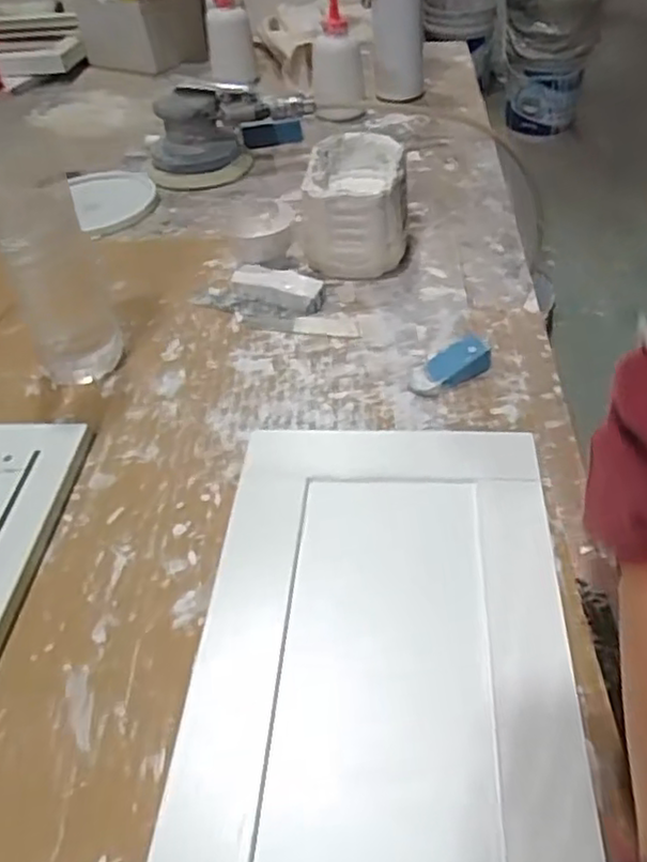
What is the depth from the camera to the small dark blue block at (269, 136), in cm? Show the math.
Opposite edges: (242, 137), (302, 129)
Physical size across the line of sight ≈ 7.2 cm
Apparent size = √((302 - 242)² + (137 - 129)²) = 61 px
Focal length ≈ 710 px
Distance = focal length × physical size / apparent size = 710 × 7.2 / 61 = 83.8 cm
